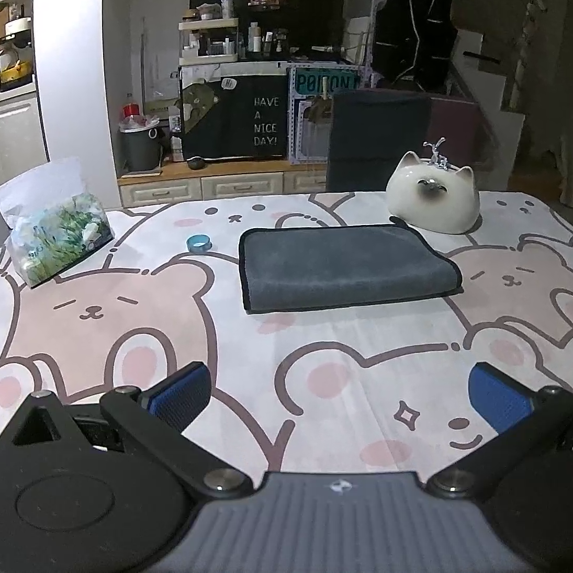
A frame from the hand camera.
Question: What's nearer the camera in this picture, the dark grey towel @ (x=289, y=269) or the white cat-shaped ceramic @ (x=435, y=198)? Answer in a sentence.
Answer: Of the dark grey towel @ (x=289, y=269) and the white cat-shaped ceramic @ (x=435, y=198), the lower depth value goes to the dark grey towel.

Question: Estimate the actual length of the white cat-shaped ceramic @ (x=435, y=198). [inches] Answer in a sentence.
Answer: Based on the photo, the length of the white cat-shaped ceramic @ (x=435, y=198) is estimated at 6.8 inches.

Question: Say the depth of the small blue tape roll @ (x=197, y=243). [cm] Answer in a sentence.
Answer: Along the camera's viewing axis, the small blue tape roll @ (x=197, y=243) is 58.7 centimeters out.

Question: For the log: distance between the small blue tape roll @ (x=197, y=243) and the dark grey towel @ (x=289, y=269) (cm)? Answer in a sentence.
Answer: The Euclidean distance from the small blue tape roll @ (x=197, y=243) to the dark grey towel @ (x=289, y=269) measures 16.6 centimeters.

